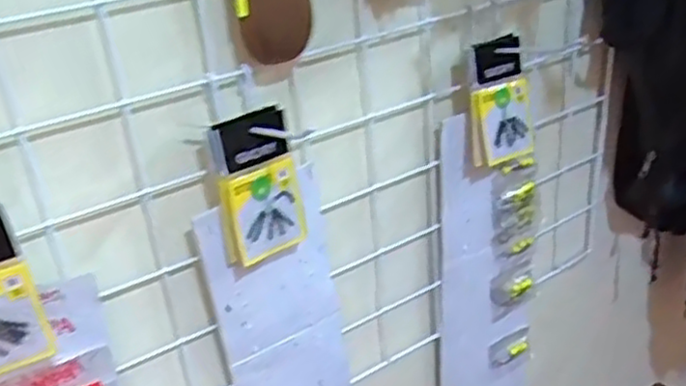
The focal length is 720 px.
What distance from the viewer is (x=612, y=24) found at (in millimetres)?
633

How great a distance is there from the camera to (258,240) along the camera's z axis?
0.473 metres

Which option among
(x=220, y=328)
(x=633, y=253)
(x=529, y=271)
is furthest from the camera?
(x=633, y=253)

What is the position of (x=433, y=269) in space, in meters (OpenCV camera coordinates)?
(0.080, 0.068, 0.635)

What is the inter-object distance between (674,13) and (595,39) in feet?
0.269

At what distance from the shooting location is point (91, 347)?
45.1 centimetres

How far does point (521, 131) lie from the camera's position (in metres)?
0.575

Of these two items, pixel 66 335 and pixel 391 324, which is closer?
pixel 66 335

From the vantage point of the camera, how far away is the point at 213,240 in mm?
477

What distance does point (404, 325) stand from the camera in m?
0.651

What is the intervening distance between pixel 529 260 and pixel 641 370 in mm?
384

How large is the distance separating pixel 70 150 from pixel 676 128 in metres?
0.516

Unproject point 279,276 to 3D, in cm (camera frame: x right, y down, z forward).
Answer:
(-4.6, 6.1, 52.7)

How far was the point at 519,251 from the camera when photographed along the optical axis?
2.142 feet

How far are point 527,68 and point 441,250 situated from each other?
6.73 inches

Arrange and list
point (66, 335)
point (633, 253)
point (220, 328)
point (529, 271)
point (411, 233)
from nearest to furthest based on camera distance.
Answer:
point (66, 335), point (220, 328), point (411, 233), point (529, 271), point (633, 253)

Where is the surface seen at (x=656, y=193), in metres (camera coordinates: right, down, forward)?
(0.303, 0.000, 0.694)

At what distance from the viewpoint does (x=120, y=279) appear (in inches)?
18.77

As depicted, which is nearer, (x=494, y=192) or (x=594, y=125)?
(x=494, y=192)

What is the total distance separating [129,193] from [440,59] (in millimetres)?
261

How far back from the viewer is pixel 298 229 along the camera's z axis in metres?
0.491

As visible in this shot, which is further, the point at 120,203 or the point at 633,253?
the point at 633,253

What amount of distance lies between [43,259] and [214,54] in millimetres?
165
